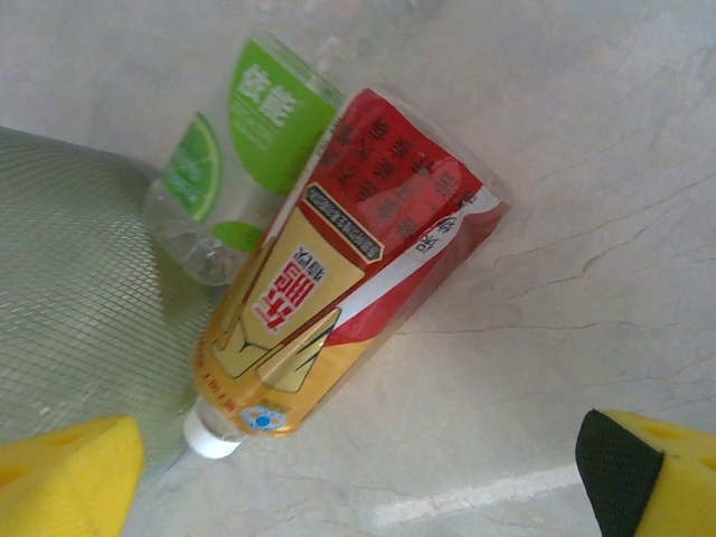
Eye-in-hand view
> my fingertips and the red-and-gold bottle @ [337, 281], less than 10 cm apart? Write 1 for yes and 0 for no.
1
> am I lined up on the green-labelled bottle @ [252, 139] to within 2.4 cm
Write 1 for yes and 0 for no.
0
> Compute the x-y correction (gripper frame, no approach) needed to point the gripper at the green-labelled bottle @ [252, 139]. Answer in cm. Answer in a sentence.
It's 4.1 cm left and 4.3 cm up.
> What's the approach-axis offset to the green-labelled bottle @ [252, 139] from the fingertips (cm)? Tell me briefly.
10.7 cm in the pointing direction.
